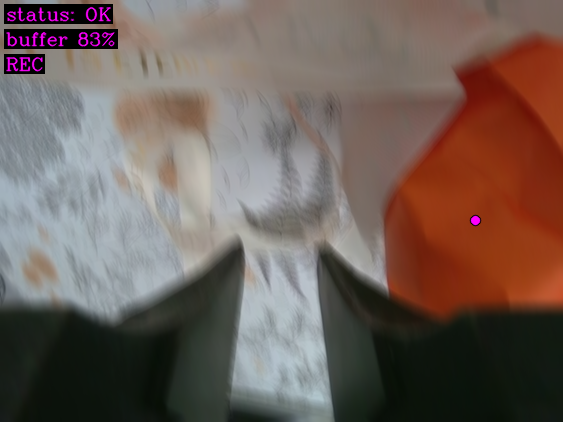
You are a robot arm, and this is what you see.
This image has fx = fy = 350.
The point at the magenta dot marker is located 79 mm from the end effector's fingertips.
